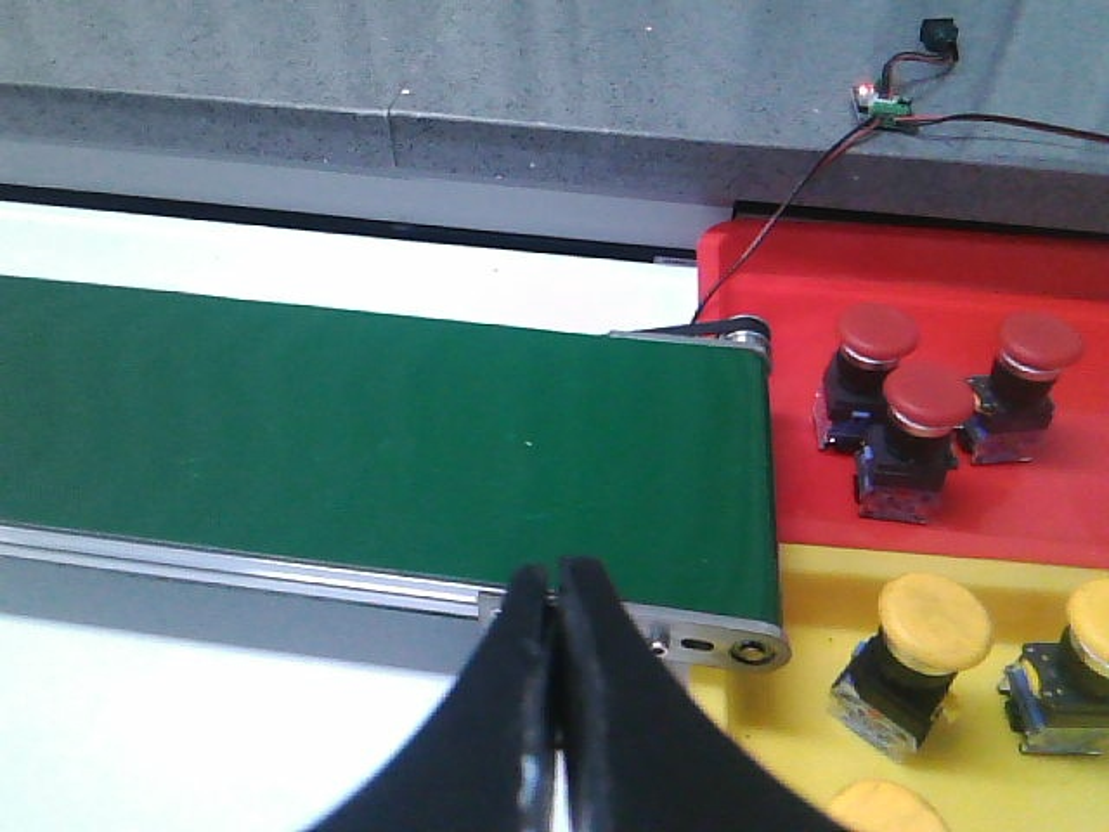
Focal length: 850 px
Trimming one side off the image so that the red button at column 879, row 333 is cut out, which side goes, the left or right?
Right
A person stands in front of the camera, facing it. Which of their hands, left or right, is farther from the yellow cap at column 938, row 628?
Right
